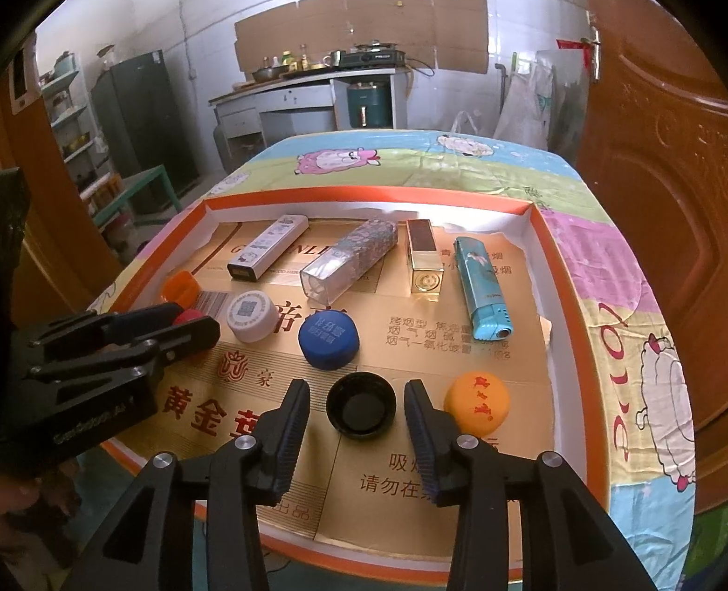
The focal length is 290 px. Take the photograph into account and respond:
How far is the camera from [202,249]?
0.236 meters

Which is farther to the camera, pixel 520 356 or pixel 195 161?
pixel 195 161

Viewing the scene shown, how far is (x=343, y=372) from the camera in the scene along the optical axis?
0.448 ft

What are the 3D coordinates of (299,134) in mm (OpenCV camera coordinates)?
(-446, -1142, 1766)

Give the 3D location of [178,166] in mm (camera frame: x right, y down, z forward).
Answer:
(-1684, -1217, 2048)

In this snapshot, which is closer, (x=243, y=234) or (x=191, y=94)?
(x=243, y=234)

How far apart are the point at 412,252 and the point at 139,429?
0.661ft

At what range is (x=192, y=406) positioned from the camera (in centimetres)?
12.9

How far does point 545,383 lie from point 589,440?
0.044m

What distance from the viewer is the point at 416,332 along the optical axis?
0.149 meters

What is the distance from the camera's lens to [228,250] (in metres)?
0.226

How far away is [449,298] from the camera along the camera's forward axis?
0.538 feet

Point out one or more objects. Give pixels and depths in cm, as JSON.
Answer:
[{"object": "teal lighter", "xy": [484, 292], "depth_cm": 15.1}, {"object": "white cap", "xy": [250, 315], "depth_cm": 14.9}, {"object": "upturned black cap", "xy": [360, 409], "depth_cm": 12.1}, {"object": "white printed box", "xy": [268, 245], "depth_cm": 19.8}, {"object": "yellow cap", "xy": [479, 402], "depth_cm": 10.8}, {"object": "gold case", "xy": [424, 261], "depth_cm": 16.4}]

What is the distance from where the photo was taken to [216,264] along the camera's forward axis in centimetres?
21.1

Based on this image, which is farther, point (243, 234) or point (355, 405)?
point (243, 234)

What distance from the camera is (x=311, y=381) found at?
13.5cm

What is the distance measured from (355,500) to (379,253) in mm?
144

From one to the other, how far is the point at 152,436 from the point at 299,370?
0.101 m
